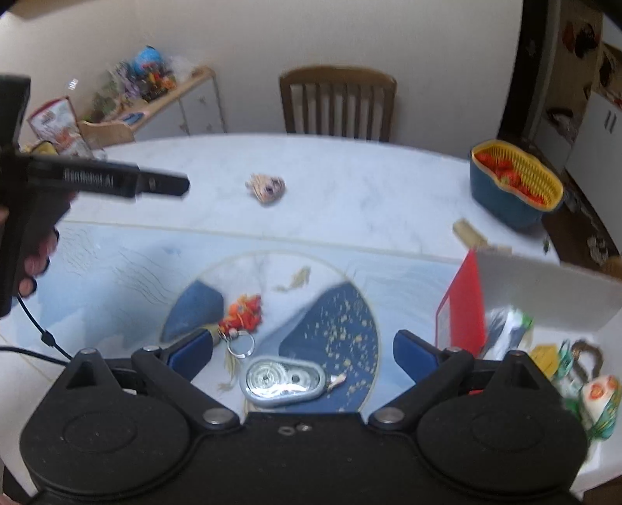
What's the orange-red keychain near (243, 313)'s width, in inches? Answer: I'd estimate 1.6 in.
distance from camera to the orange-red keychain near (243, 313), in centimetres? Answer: 30.9 cm from the camera.
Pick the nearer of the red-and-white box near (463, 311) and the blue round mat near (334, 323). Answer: Pretty sure it's the red-and-white box.
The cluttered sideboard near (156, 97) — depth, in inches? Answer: Somewhere near 33.6 in.
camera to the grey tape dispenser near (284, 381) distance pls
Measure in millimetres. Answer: About 257 mm.
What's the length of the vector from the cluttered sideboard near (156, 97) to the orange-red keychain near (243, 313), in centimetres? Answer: It's about 100.5 cm.
